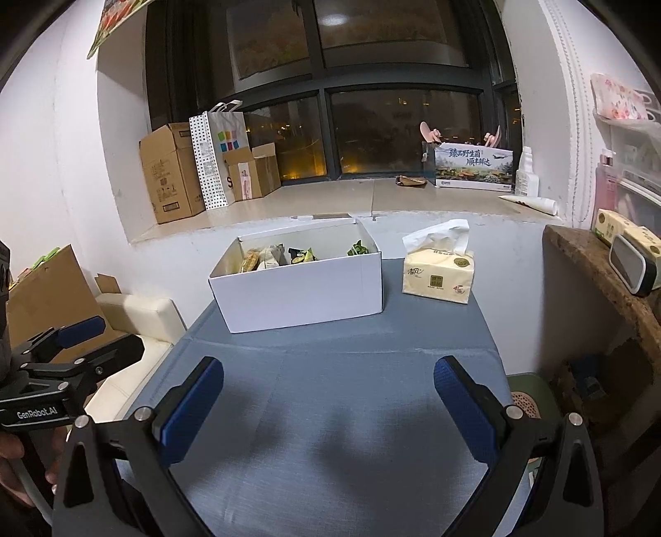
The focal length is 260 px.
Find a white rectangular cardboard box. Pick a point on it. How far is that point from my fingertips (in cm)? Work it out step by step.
Where the fingertips would meet: pixel (328, 355), depth ≈ 12.9 cm
White rectangular cardboard box: pixel (341, 286), depth ≈ 41.1 cm
Forward = object depth - fingertip depth = 41.1 - 12.9 = 28.2 cm
Right of the fingertips ≈ 2.3 cm
Down from the fingertips ≈ -3.6 cm
Straight-line distance = √(forward² + right² + down²) = √(28.2² + 2.3² + (-3.6)²) = 28.5 cm
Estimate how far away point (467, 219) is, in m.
0.514
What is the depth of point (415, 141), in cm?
89.6
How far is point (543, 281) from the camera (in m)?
0.529
